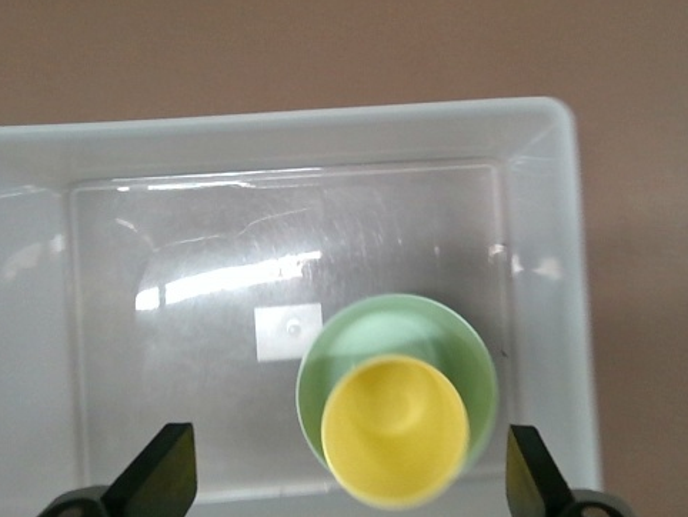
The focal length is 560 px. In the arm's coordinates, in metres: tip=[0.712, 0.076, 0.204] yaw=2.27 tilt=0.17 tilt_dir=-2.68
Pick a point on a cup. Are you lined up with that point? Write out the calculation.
Cup: at (398, 387)
Where the gripper would land: (358, 379)
Gap right in the image ≈ 0.024 m
Gap up in the image ≈ -0.007 m
Image right, in the arm's axes = (cos(yaw), sin(yaw)) = (cos(2.27), sin(2.27)) = (-0.644, 0.765)
Image up, in the arm's axes = (-sin(yaw), cos(yaw)) = (-0.765, -0.644)
Move = gap right × image right + gap up × image up = 0.024 × (-0.644, 0.765) + (-0.007) × (-0.765, -0.644) = (-0.010, 0.023) m
Target = tip + move = (0.712, 0.076) + (-0.010, 0.023) = (0.702, 0.099) m
Length of the move = √((-0.010)² + 0.023²) = 0.025 m
Lined up (within 0.02 m)? 0.025 ≥ 0.02, so no
